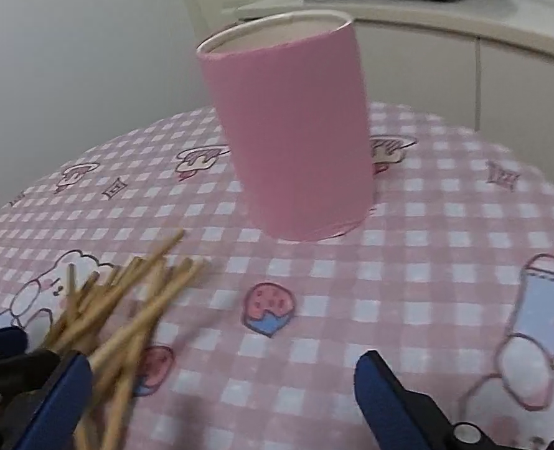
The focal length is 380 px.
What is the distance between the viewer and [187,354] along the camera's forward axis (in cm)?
16.9

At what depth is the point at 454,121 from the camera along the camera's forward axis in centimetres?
39.4

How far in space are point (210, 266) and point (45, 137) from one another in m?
1.479

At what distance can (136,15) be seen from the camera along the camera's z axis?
1.362 m

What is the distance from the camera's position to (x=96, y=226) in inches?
10.65

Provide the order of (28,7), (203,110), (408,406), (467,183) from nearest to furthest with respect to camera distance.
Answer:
1. (408,406)
2. (467,183)
3. (203,110)
4. (28,7)

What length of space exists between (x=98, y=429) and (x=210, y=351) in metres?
0.065

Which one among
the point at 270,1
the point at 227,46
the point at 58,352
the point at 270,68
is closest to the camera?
the point at 270,68

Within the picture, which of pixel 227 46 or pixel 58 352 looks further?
pixel 227 46

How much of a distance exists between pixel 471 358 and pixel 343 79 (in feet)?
0.431

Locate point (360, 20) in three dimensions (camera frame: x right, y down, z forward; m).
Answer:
(0.106, -0.245, 0.409)

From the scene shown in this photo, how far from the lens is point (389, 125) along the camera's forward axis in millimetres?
295

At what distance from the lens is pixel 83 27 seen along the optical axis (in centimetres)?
124.8

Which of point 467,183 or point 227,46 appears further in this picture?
point 467,183

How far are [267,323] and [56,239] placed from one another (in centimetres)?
19.8

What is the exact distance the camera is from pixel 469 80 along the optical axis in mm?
350

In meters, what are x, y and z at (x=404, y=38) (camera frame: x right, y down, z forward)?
(0.148, -0.208, 0.380)

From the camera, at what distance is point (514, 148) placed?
1.140 ft

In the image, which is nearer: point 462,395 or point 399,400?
point 399,400

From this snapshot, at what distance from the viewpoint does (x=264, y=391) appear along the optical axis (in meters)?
0.148

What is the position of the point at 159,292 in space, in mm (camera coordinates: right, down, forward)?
(-63, 36, 199)

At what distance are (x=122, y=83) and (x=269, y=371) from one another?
62.75 inches

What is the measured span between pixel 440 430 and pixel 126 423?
132 millimetres
